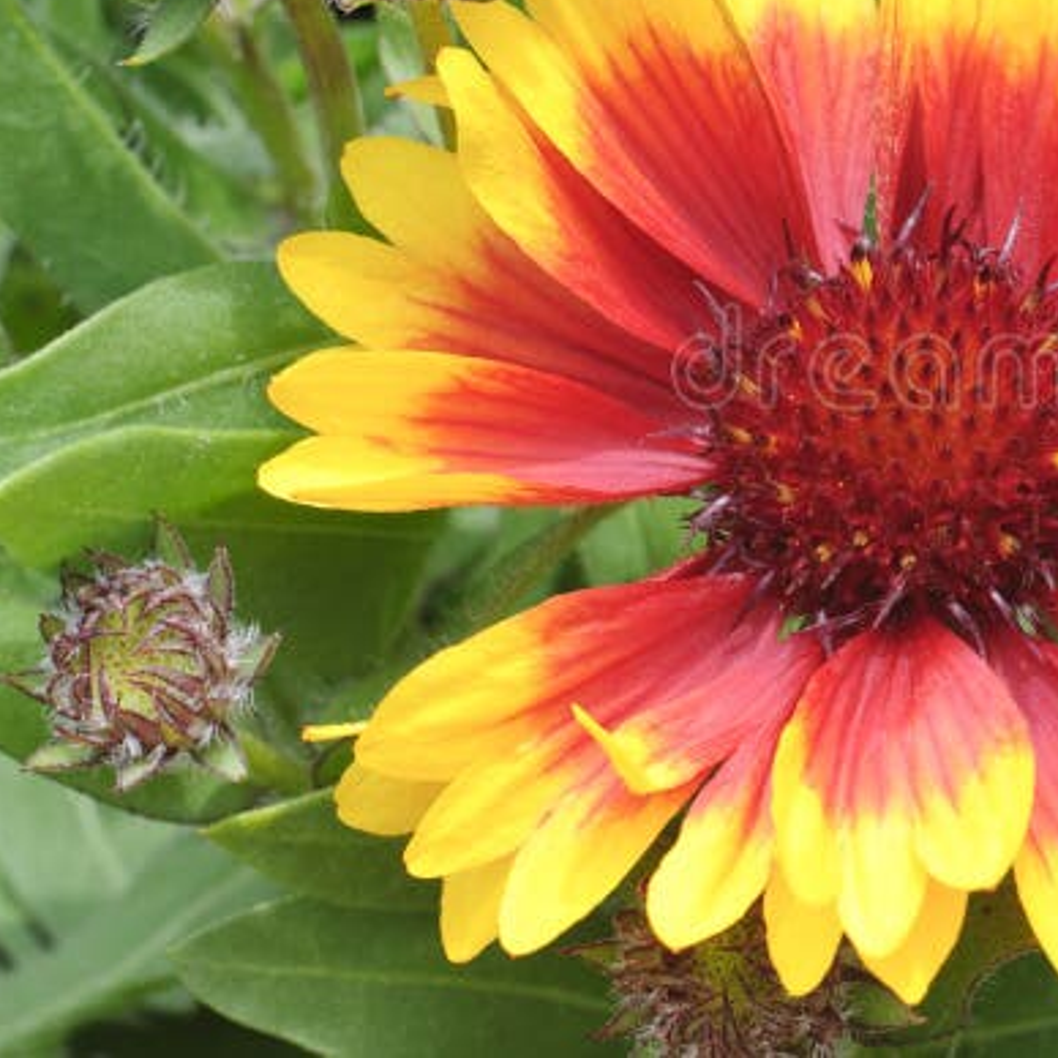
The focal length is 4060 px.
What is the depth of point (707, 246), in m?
0.234
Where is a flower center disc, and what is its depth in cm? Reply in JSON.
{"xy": [917, 443], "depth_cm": 23.0}
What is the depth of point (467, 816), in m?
0.206
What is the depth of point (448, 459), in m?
0.214
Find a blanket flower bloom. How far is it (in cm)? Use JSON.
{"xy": [914, 437], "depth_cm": 23.0}
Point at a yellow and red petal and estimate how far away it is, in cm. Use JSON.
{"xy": [464, 437], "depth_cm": 21.6}
